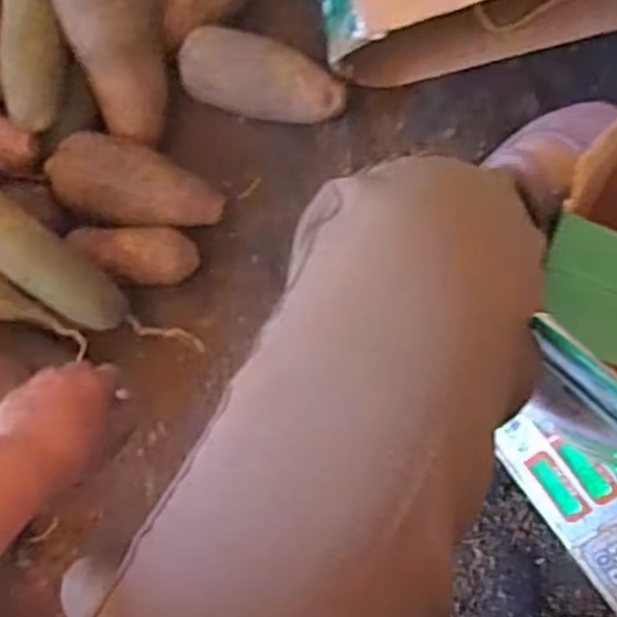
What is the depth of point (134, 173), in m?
0.716
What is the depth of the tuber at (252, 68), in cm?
76.6
